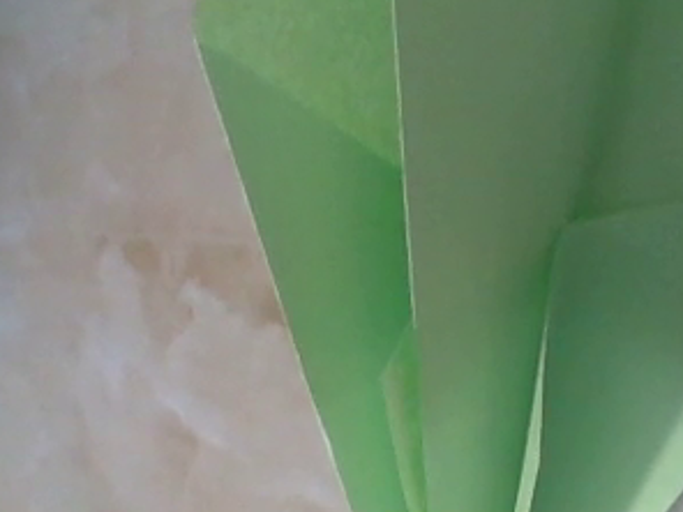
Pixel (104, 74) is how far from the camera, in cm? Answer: Approximately 18.5 cm.
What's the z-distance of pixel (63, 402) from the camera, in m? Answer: Around 0.205 m.
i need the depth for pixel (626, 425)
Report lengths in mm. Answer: Roughly 121 mm from the viewpoint.
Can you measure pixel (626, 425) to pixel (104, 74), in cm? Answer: ~12.1 cm
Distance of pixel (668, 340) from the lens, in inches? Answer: 4.6 in.
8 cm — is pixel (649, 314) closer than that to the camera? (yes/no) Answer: No
